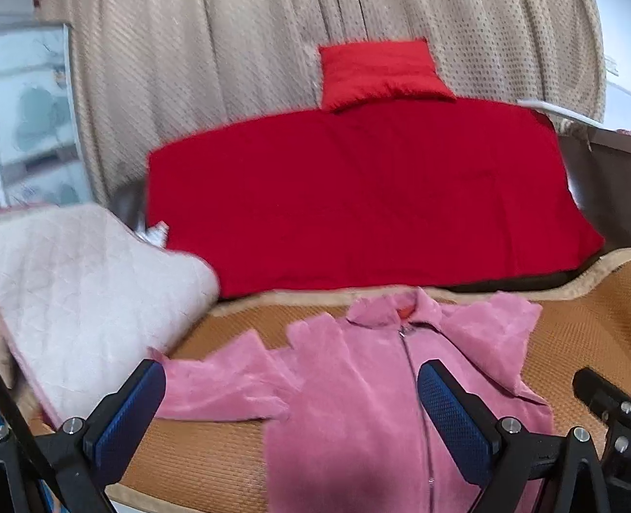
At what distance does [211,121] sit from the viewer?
1.007 metres

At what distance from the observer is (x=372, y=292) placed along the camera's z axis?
66.5 cm

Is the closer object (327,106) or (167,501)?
(167,501)

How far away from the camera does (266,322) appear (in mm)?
603

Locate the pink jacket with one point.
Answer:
[354, 408]

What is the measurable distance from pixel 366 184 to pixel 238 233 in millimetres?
371

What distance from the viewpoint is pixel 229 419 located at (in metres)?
0.384

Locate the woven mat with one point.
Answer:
[591,331]

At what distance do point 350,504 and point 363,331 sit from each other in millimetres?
318

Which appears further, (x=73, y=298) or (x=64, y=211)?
(x=64, y=211)

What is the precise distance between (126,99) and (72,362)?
109.6cm

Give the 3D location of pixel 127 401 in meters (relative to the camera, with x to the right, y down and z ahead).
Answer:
(-0.059, 0.046, 0.071)

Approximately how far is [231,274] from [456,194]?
0.639 metres

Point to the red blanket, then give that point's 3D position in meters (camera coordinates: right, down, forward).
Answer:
(364,195), at (0.129, -0.160, 0.759)

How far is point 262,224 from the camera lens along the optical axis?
78.9 cm

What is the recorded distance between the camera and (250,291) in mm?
743

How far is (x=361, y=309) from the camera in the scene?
564 millimetres

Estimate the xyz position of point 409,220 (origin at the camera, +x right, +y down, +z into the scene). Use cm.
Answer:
(24.0, -9.4, 72.6)

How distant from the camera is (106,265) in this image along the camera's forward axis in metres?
0.610

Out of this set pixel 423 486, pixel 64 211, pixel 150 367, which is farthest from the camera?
pixel 64 211
